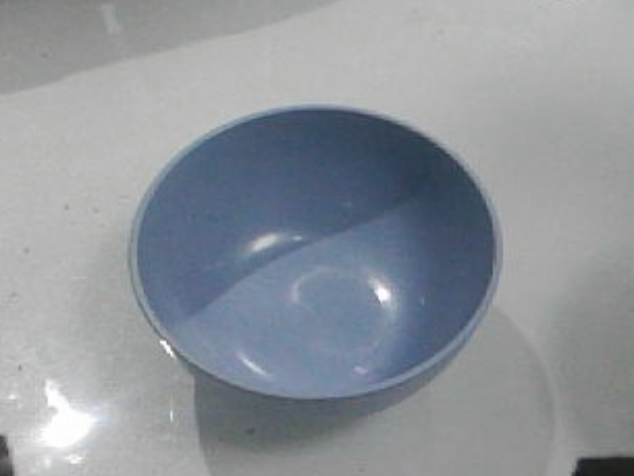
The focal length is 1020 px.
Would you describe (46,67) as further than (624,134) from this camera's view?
Yes

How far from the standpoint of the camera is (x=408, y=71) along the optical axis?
0.503 metres

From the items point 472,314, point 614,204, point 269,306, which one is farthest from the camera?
point 614,204

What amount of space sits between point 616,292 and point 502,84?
128mm

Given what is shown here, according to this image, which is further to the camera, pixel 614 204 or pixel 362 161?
pixel 614 204

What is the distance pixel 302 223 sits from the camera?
0.427 m

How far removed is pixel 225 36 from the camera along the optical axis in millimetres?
522

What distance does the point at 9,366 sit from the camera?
1.323ft

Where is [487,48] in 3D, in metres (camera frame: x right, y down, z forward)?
(0.084, -0.093, 0.510)

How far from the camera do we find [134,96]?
19.54 inches

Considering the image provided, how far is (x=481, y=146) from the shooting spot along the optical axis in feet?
1.543

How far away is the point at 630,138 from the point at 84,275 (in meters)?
0.252

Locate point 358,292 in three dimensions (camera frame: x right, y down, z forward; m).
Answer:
(0.017, 0.022, 0.417)

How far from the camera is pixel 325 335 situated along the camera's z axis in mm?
405

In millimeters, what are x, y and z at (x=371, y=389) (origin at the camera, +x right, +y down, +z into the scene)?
(18, 49, 328)

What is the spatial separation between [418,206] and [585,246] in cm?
7.8

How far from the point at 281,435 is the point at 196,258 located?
0.078 metres

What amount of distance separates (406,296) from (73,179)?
0.539 feet

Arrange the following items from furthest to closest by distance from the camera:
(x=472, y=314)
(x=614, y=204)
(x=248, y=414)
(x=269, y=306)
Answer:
(x=614, y=204) > (x=269, y=306) > (x=248, y=414) > (x=472, y=314)

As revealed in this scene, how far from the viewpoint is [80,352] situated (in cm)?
40.7

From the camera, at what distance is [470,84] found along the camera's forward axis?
1.628 ft

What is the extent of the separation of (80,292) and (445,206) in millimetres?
156
